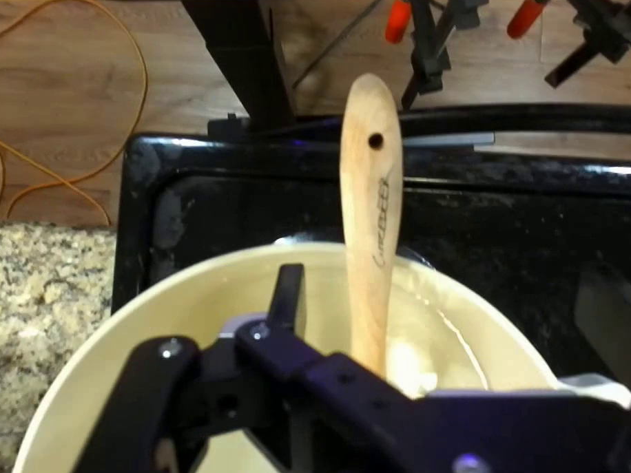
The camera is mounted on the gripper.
Point [83, 353] vs point [377, 250]: is the first one nearer the camera? Write 1 for yes and 0 for no.
0
Which is the more faraway one, point [618, 118] or point [142, 379]?
Point [618, 118]
In the actual world, point [142, 379] is how far from point [191, 31]? (in metres) A rough figure will do.
Roughly 1.33 metres
What distance separates point [246, 406] from the camera? (in metres) A rough figure will do.
Roughly 0.12 metres
Please tell me the depth of point [191, 31] as seen from the camera. (in metres) A rough figure will do.
Roughly 1.28 metres
i need the depth for point [608, 328]
(in metres) A rough figure will do.
Roughly 0.14 metres
